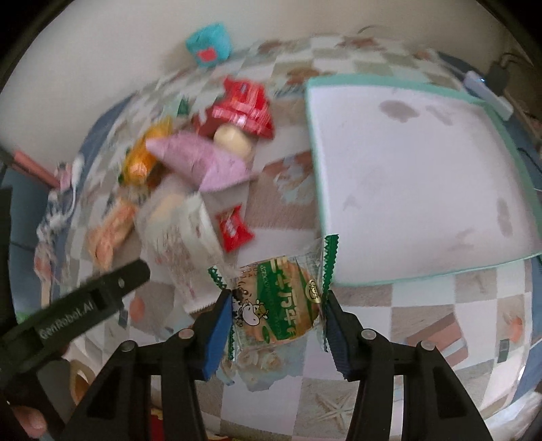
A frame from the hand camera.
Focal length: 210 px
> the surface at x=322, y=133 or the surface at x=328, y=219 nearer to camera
the surface at x=328, y=219
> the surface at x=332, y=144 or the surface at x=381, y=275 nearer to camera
the surface at x=381, y=275
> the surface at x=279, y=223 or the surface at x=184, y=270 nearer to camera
the surface at x=184, y=270
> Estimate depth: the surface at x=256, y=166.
approx. 20.0 cm
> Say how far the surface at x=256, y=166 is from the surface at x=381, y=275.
approx. 15.3 cm
